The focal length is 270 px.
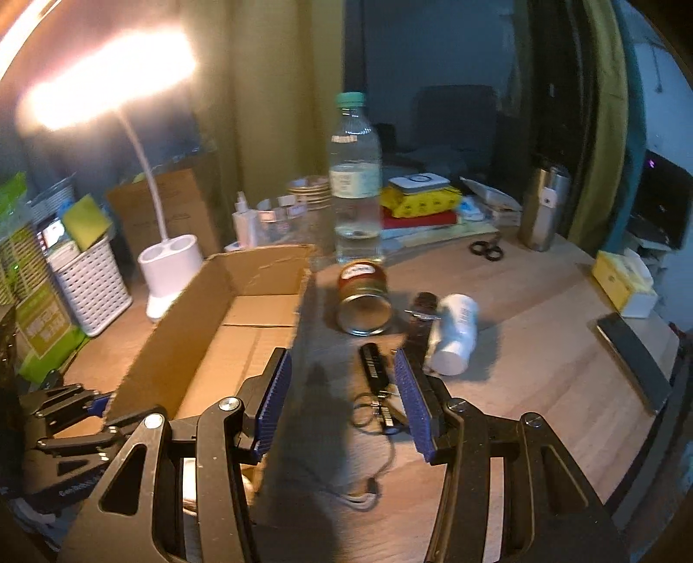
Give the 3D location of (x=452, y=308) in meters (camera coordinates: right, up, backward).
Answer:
(0.104, -0.024, -0.237)

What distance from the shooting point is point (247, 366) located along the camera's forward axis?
9.37 inches

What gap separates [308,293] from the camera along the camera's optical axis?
0.240m

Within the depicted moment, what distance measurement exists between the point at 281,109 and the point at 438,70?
0.428m

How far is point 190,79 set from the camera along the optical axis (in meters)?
0.278

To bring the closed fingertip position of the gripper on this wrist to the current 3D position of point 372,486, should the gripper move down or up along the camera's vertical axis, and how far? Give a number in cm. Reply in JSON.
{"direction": "down", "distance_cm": 10.7}

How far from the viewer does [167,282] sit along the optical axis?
30.8 cm

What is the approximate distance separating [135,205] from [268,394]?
37.1cm

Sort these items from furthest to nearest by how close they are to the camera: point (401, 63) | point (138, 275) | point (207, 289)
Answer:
point (401, 63) → point (138, 275) → point (207, 289)

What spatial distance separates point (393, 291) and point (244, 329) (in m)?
0.184

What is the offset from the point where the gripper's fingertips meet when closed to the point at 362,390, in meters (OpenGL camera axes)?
(0.016, -0.057, -0.089)

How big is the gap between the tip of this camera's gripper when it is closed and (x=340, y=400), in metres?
0.103

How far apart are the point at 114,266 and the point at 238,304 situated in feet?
0.684

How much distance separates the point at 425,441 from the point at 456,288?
28.8cm

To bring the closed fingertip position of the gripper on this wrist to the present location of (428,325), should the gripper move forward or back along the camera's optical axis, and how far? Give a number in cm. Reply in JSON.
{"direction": "forward", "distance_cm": 7.1}

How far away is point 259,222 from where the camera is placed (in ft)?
1.061

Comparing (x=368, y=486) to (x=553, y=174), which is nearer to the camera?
(x=368, y=486)

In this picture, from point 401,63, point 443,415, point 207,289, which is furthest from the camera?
point 401,63

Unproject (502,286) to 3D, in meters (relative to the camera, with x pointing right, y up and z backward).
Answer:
(0.220, -0.005, -0.321)

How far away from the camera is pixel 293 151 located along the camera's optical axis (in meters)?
0.418

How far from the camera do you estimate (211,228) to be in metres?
0.351

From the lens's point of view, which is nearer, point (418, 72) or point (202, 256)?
point (202, 256)

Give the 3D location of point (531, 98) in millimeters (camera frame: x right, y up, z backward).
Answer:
(780, 763, -690)

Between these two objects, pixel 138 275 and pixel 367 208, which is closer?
pixel 367 208

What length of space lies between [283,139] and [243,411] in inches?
17.22

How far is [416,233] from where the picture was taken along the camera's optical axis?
43.1 cm

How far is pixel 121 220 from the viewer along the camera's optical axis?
30.0 cm
